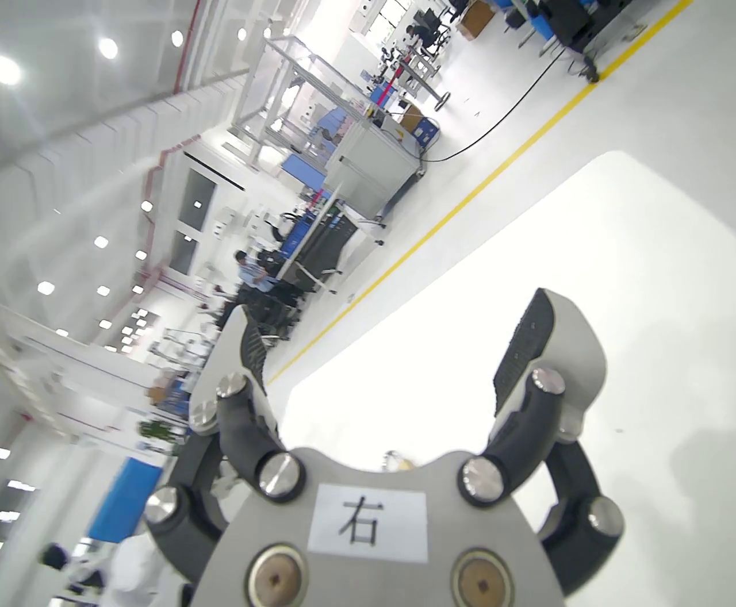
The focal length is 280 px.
Operator: I need to know which is nearer the camera, the spot at column 591, row 227 or the spot at column 394, row 348.
Robot: the spot at column 591, row 227
Operator: Depth reading at the spot at column 443, row 172? (Unit: millimetres) No need to be exact.
Robot: 2558 mm
Operator: is the camera less than 700 mm away from the spot at column 347, row 455
Answer yes or no.
Robot: yes
Operator: What's the 3D distance the spot at column 394, row 348 to the spot at column 591, row 227? (Unit: millimetres) No need to be exact.
Robot: 355 mm
Operator: How far off is the spot at column 524, row 298 from the spot at column 314, row 142? (Unit: millimetres) No need to be exact.
Robot: 3455 mm
Operator: From where the camera is, is the spot at column 524, row 298 the more distant one compared to the spot at column 325, row 452? Answer yes or no.
Robot: no
Operator: the spot at column 314, row 142 further than 8000 mm from cam
Answer yes or no.
Robot: no
Operator: I want to know how far the spot at column 325, row 452 is from the spot at column 347, row 455. (Unit: millimetres) No need to be exact.
Robot: 92 mm
